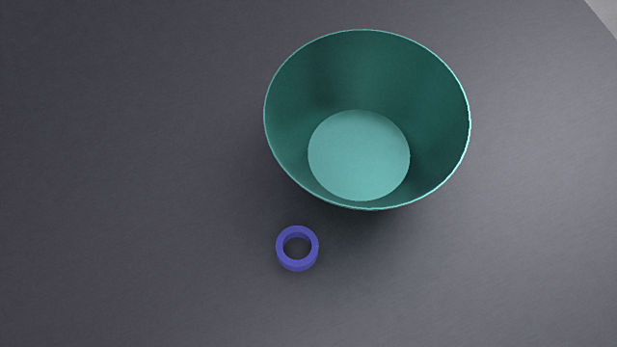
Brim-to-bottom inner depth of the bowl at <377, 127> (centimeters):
9.7
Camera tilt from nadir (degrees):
24
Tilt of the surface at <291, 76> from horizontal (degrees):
68
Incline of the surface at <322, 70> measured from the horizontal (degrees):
65
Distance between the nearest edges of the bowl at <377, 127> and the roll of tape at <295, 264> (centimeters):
4.0
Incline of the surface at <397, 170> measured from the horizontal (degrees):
0
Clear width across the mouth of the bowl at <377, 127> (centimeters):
21.5
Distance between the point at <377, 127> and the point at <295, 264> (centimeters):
20.4
